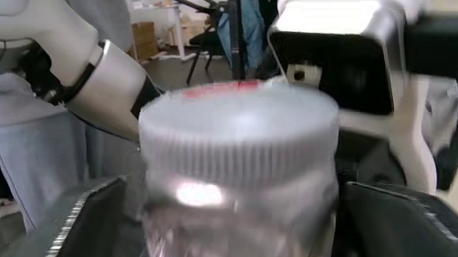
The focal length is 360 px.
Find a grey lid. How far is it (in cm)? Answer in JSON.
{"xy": [233, 139], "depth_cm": 7.8}
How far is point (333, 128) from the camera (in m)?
0.10
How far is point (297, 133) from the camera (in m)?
0.08
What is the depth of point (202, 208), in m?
0.08
